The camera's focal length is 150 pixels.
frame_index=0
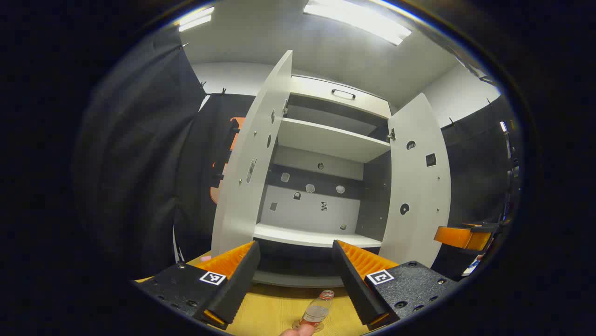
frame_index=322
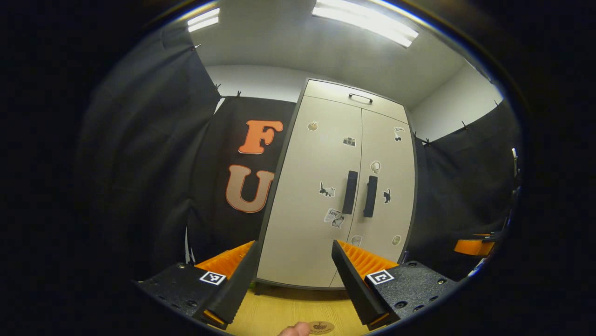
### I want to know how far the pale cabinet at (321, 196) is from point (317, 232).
approx 12.8 cm

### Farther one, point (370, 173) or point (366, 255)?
Point (370, 173), it's more distant.

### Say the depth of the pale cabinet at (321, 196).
Depth: 44.2 cm.

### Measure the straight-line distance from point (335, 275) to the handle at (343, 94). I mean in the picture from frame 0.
Roughly 90.5 cm.

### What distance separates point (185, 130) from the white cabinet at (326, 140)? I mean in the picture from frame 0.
About 87.1 cm.

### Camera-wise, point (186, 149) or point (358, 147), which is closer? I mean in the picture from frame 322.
Point (358, 147), it seems.

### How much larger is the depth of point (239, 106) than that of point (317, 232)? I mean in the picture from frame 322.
Something like 61.3 cm.

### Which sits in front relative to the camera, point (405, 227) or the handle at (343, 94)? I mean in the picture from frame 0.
It looks like point (405, 227) is nearer.

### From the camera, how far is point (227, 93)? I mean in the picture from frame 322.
113.4 cm.

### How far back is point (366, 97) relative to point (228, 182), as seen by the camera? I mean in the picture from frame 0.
Roughly 38.3 cm farther from the camera.

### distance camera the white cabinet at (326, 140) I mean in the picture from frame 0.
Somewhere near 61.1 cm.

